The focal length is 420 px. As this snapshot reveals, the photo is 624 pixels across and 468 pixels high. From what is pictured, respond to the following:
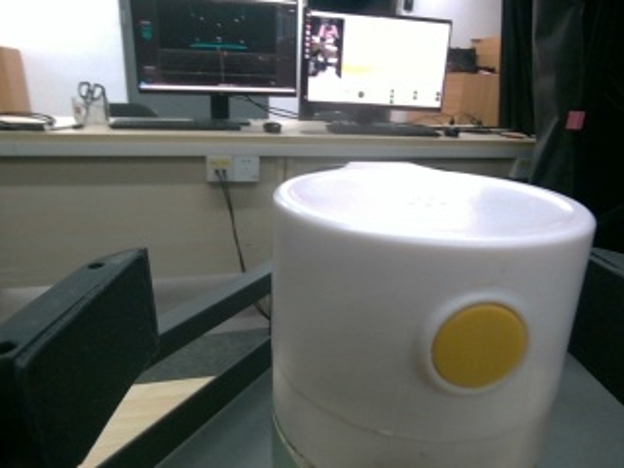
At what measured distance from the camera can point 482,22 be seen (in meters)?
3.522

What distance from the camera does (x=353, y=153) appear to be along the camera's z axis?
1503 mm

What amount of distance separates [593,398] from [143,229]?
1364mm

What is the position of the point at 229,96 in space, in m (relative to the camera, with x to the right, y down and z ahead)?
(-0.328, -0.544, 1.670)

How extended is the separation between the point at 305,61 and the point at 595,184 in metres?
1.100

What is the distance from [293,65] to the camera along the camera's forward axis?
5.471 feet

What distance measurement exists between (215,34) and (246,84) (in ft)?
0.687

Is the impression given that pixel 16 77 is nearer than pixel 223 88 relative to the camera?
No

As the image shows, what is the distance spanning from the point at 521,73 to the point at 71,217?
1.825m

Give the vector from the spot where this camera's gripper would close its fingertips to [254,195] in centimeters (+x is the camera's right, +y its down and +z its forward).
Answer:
(-20.7, -13.6, 132.8)

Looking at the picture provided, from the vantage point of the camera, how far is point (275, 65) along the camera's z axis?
1653 mm

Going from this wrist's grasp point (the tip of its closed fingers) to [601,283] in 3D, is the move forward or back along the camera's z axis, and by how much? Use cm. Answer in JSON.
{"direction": "back", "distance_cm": 3.1}

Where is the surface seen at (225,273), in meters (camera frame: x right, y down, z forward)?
(-0.309, 0.142, 1.508)

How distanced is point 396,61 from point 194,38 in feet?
2.577

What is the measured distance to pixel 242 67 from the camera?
5.345 ft

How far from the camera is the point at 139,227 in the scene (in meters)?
1.387

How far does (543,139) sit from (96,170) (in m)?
1.396

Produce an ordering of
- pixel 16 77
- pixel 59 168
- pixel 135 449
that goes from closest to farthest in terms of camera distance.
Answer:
pixel 135 449, pixel 59 168, pixel 16 77

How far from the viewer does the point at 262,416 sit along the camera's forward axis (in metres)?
0.216

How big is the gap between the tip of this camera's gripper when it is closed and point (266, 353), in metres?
0.151

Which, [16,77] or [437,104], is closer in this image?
[437,104]

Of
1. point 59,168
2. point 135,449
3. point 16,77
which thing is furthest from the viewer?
point 16,77

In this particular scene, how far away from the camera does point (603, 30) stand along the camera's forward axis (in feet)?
3.811

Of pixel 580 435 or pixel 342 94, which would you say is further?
pixel 342 94

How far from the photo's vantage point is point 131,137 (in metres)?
1.296

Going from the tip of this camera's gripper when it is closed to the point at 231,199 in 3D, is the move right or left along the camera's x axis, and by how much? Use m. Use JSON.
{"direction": "left", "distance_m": 0.284}

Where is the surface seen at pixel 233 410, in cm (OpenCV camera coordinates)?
(-4.1, 9.1, 21.8)
